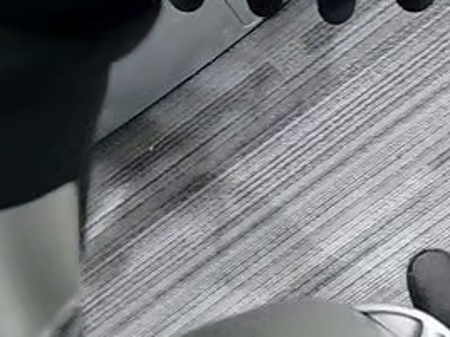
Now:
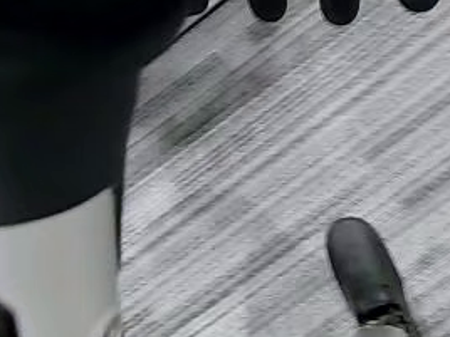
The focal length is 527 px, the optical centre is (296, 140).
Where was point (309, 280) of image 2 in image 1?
[378, 292]
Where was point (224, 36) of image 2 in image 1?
[277, 45]
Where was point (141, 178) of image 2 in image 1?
[195, 191]
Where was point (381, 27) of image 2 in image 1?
[441, 34]
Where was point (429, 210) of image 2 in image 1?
out of view
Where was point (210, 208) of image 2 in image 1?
[271, 221]
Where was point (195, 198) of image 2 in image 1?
[254, 211]
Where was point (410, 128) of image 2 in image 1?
out of view
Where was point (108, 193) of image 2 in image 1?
on the gripper
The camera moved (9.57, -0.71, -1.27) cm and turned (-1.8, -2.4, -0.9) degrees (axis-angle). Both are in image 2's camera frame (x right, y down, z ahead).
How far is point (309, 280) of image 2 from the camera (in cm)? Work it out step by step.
In image 1: (378, 292)
Lens distortion: small
With the camera's turn undone = (378, 292) rotated by (1.8, 2.4, 0.9) degrees = (398, 277)
Disparity in x = 398 − 309 = 89 px
Pixels from centre = 398 − 296 = 102 px
Depth = (focal length × move right − pixels from centre × move ahead) / disparity = (527 × 9.57 − 102 × (-1.27)) / 89 = (5043.39 − (-129.54)) / 89 = 5172.93 / 89 = 58.1 cm
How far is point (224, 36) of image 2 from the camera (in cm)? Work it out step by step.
In image 1: (277, 45)
Lens distortion: small
With the camera's turn undone = (277, 45) rotated by (1.8, 2.4, 0.9) degrees = (301, 28)
Disparity in x = 301 − 224 = 77 px
Pixels from centre = 301 − 296 = 5 px
Depth = (focal length × move right − pixels from centre × move ahead) / disparity = (527 × 9.57 − 5 × (-1.27)) / 77 = (5043.39 − (-6.35)) / 77 = 5049.74 / 77 = 65.6 cm
